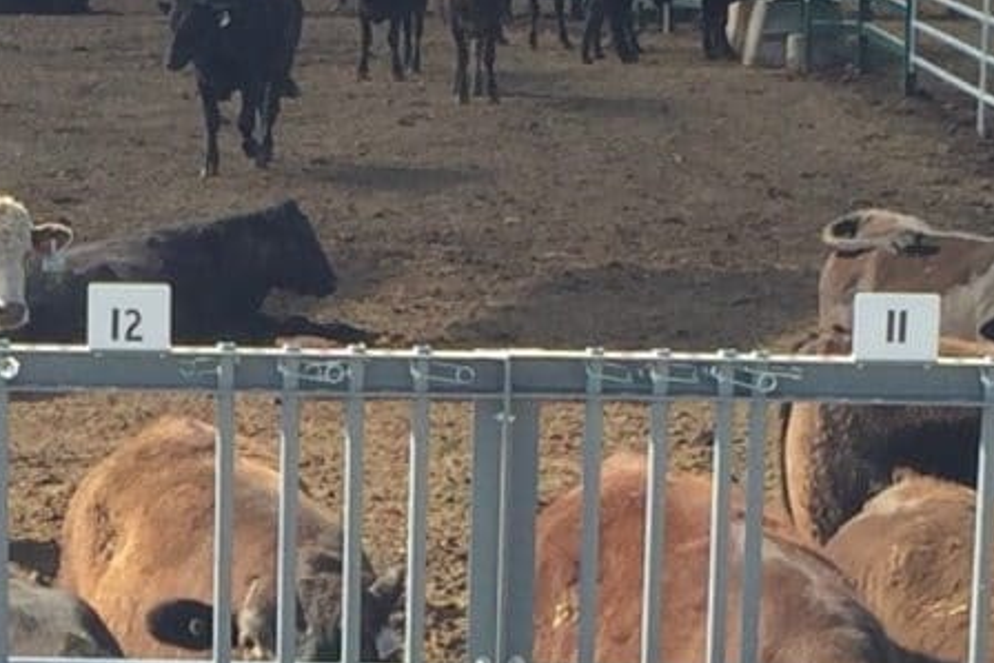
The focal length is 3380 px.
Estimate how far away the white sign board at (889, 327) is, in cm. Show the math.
Endpoints: (850, 327), (940, 327)
True size ≈ 14.9 cm
Size in pixels = 940 - 850 = 90 px
Depth = focal length × true size / size in pixels = 3380 × 14.9 / 90 = 559.6 cm
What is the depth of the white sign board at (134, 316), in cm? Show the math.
Endpoints: (86, 316), (171, 316)
True size ≈ 14.6 cm
Size in pixels = 171 - 86 = 85 px
Depth = focal length × true size / size in pixels = 3380 × 14.6 / 85 = 580.6 cm
